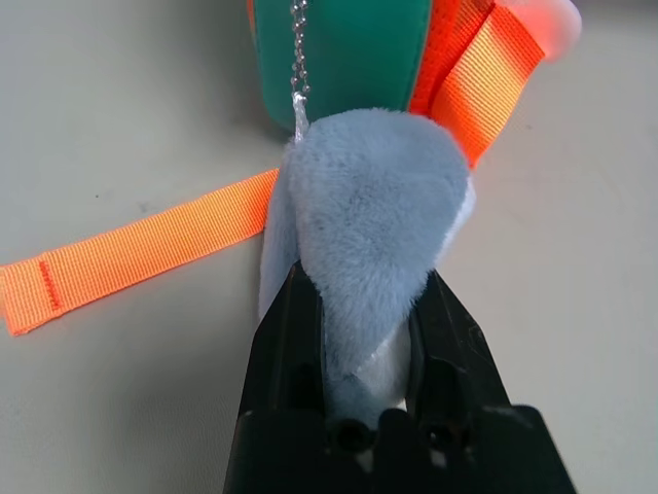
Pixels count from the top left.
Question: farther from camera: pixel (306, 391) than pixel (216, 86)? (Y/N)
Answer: N

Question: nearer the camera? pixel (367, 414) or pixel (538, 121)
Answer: pixel (367, 414)

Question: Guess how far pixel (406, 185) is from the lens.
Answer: 10.1 centimeters

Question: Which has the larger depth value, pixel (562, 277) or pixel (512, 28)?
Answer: pixel (562, 277)

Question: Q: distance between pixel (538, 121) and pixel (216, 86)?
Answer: 15.9 centimeters

